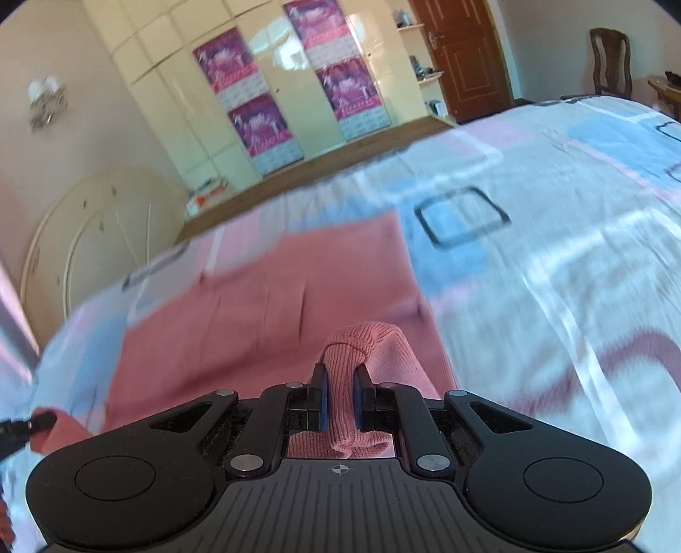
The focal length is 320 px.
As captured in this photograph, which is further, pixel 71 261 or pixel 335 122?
pixel 335 122

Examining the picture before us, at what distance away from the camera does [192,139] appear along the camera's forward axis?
2183 mm

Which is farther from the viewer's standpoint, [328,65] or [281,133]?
[281,133]

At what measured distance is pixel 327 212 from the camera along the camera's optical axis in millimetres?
540

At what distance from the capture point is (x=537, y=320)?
0.830ft

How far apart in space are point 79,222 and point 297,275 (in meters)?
1.46

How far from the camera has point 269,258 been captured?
50.1cm

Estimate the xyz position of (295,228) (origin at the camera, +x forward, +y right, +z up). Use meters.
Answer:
(0.545, -0.080, 0.116)

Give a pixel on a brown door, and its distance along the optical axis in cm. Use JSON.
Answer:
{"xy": [464, 55], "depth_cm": 229.3}

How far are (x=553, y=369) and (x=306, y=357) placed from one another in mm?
241

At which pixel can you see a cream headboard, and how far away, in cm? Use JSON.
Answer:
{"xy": [85, 238], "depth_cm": 116.4}

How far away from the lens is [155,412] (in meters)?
0.35

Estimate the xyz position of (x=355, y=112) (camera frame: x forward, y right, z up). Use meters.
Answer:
(2.245, 0.113, 1.456)

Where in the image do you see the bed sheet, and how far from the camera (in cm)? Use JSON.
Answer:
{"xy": [553, 255], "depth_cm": 29.1}

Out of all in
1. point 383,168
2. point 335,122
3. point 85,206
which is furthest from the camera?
point 335,122

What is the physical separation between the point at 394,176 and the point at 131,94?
8.526 feet

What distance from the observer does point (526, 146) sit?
45.3cm

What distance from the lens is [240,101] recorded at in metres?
2.06

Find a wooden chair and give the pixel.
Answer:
[608,59]

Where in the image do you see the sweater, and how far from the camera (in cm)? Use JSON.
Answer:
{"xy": [276, 306], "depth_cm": 39.1}

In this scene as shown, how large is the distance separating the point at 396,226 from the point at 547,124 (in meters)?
0.43

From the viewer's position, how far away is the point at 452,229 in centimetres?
38.6
